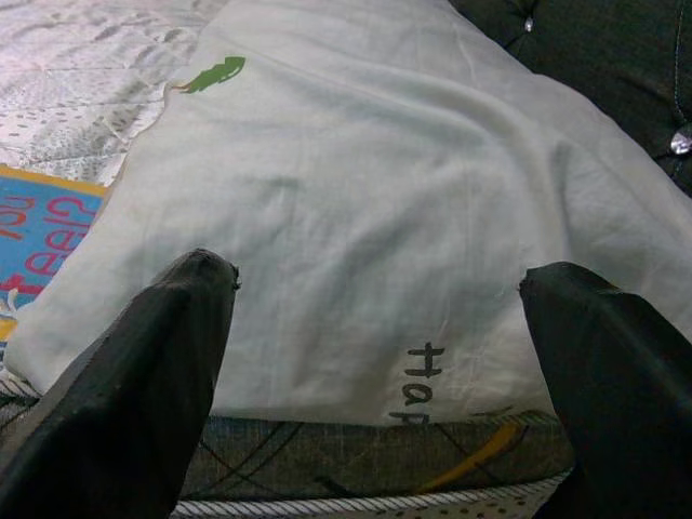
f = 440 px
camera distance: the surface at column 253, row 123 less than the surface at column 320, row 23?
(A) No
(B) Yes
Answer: (B) Yes
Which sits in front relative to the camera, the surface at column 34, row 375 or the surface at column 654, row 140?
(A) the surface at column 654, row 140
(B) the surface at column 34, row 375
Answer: (B) the surface at column 34, row 375
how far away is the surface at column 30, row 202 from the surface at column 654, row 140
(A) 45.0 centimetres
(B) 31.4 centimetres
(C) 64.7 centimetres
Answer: (A) 45.0 centimetres
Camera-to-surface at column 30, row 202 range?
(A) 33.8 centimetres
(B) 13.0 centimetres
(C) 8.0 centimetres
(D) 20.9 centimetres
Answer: (A) 33.8 centimetres
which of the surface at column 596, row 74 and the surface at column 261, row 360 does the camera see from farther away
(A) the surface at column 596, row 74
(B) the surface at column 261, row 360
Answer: (A) the surface at column 596, row 74
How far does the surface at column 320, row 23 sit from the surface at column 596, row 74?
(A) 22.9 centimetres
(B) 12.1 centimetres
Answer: (A) 22.9 centimetres
